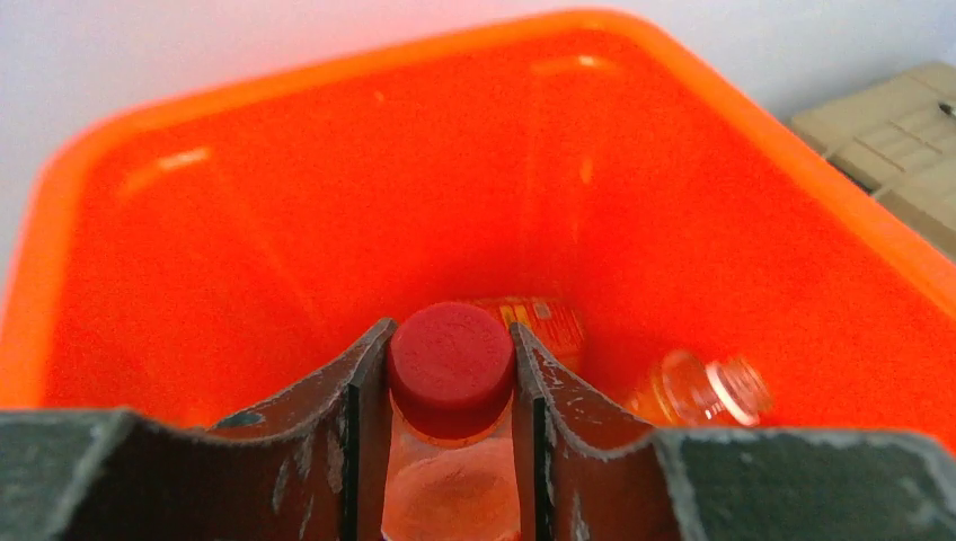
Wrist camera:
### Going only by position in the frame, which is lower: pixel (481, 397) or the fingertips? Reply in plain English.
Pixel (481, 397) is lower in the frame.

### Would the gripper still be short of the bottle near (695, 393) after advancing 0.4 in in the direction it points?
yes

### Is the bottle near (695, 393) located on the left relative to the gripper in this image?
no

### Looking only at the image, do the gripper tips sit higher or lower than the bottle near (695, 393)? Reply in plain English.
In the image, the gripper tips appear higher than the bottle near (695, 393).

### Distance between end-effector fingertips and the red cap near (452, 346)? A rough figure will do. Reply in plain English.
The gap from the gripper tips to the red cap near (452, 346) is around 0.03 m.

